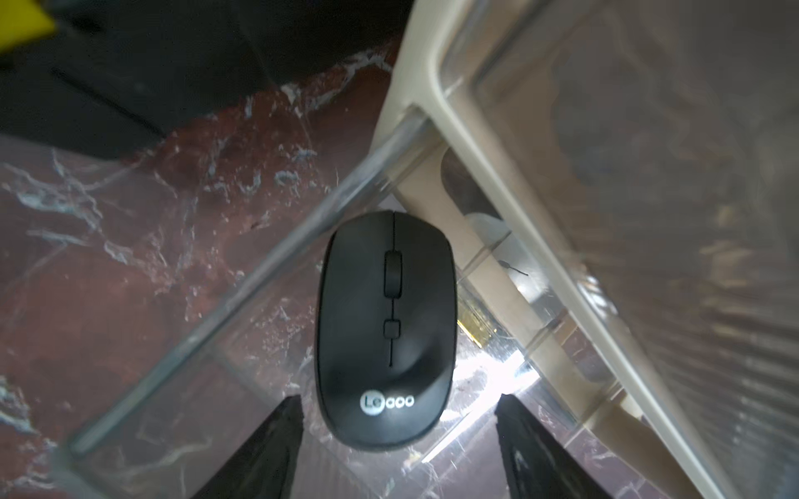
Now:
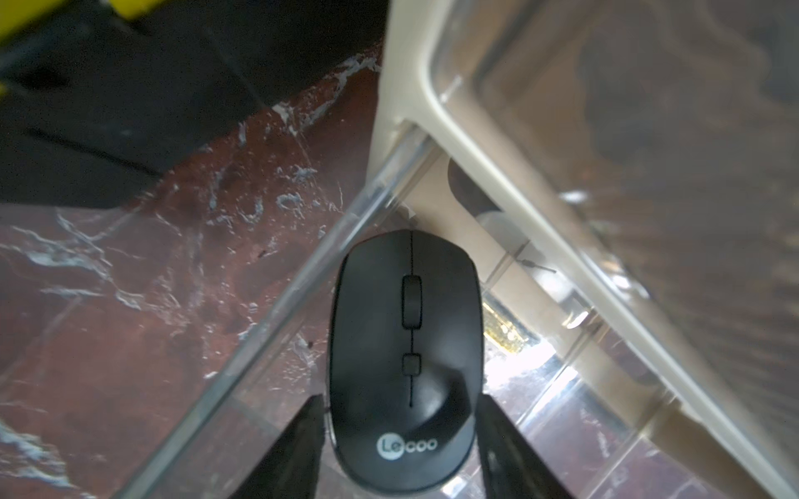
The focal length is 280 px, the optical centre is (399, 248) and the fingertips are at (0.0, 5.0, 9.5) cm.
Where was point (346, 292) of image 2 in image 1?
[333, 265]
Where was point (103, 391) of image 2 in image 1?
[78, 340]
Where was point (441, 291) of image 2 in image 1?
[420, 268]
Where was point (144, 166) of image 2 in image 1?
[149, 123]
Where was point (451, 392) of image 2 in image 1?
[427, 355]
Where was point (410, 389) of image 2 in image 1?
[390, 351]
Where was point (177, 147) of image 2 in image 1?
[184, 110]
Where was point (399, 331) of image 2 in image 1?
[381, 299]
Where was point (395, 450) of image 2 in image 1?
[377, 406]
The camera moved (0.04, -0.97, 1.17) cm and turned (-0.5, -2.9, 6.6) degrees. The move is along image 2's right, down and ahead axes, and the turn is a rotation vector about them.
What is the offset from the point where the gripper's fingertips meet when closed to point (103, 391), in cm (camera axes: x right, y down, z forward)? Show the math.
Match in image 1: (78, 340)
Lens distortion: small, but non-square pixels can throw off triangulation
Depth by eye: about 18.4 cm
Right of the camera: about -19.5 cm
Down from the camera: about 8.9 cm
Offset = (right, down, depth) - fingertips = (-19.5, 8.9, 18.4) - (0.0, 5.0, 9.5) = (-19.5, 3.9, 8.9) cm
If I closed now, would that point be between the fingertips? no
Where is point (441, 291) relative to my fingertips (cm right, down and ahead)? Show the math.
Match in image 1: (420, 268)
Lens distortion: small
Without the rotation = (420, 268) rotated by (0.5, 2.9, -6.6) degrees = (436, 262)
Disparity in y = 262 - 291 = -29 px
Pixels from centre = 262 - 248 = 14 px
Depth = (focal length * move down - pixels from centre * move ahead) / disparity = (280 * (-0.97) - 14 * 1.17) / (-29) = (-271.6 - 16.38) / (-29) = -287.98 / (-29) = 9.9 cm
Right of the camera = (x - centre x) * depth / focal length = (441 - 399) * 9.9 / 280 = 1.5 cm
Down from the camera = (y - centre y) * depth / focal length = (291 - 248) * 9.9 / 280 = 1.5 cm
Offset = (right, down, depth) - fingertips = (1.5, 1.5, 9.9) - (0.0, 5.0, 9.5) = (1.5, -3.5, 0.4) cm
If I closed now, would that point be between the fingertips? no
